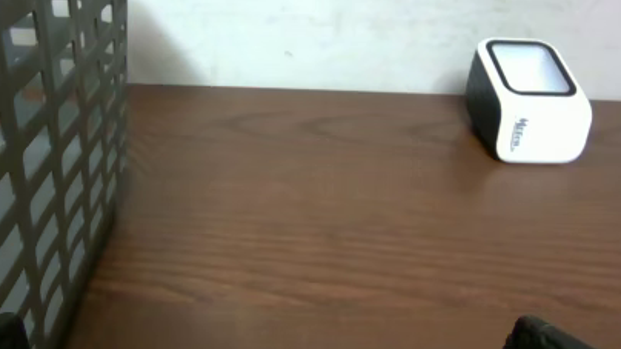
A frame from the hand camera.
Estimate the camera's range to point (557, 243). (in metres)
0.402 metres
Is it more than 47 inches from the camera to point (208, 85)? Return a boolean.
false
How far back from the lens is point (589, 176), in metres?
0.496 metres
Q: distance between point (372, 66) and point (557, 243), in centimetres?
29.8 centimetres
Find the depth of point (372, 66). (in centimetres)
60.7 centimetres
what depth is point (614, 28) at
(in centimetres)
60.6 centimetres
